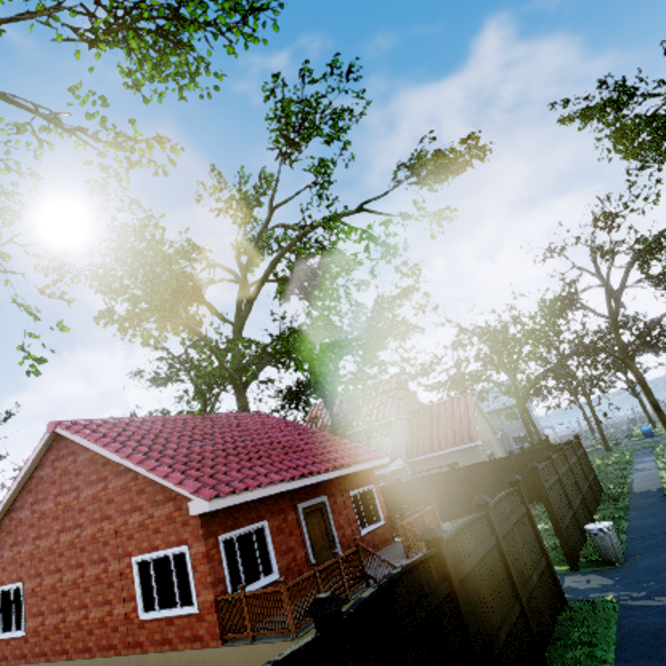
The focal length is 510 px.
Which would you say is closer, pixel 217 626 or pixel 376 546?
pixel 217 626

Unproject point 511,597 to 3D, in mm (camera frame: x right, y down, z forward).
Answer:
(2822, 4279, 9381)

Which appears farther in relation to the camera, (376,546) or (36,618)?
(376,546)

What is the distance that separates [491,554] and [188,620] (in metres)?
7.21

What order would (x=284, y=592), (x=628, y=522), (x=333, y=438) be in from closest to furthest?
(x=284, y=592), (x=628, y=522), (x=333, y=438)

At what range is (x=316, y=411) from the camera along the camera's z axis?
45.2 metres

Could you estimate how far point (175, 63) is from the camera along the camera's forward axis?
15884 millimetres

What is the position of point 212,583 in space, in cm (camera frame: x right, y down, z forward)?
(-283, 561, 1206)

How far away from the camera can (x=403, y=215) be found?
33.7m

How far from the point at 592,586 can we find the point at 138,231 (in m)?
18.3

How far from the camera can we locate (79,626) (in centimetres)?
1391

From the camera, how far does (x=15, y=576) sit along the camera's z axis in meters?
15.5

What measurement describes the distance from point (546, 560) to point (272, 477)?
22.0ft

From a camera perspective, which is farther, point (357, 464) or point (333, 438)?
point (333, 438)

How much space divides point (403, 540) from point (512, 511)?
5.97 metres

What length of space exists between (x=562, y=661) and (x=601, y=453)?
41.3m

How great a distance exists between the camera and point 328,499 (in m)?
17.5

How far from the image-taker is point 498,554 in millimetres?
9665

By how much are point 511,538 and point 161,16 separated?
15.0 metres

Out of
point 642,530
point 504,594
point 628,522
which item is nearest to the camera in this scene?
point 504,594

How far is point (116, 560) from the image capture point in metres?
13.5

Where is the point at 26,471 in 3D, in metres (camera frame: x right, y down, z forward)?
(-9.56, 4.23, 15.37)

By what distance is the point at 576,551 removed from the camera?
1543 cm
